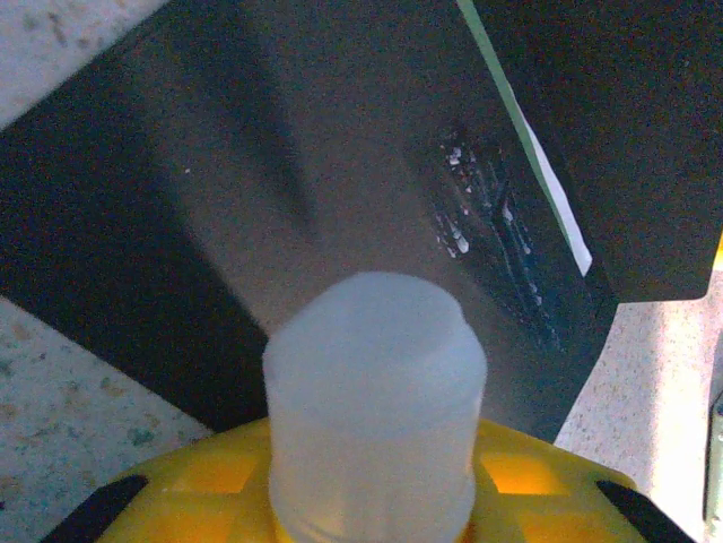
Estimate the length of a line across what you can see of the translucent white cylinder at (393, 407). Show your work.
Real size ≈ 2.2 cm
Edges: (269, 407), (480, 407)
Size in pixels = 480 − 269 = 211 px
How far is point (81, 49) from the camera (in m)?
0.06
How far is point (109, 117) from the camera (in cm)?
6.6
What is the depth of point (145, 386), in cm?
7.4
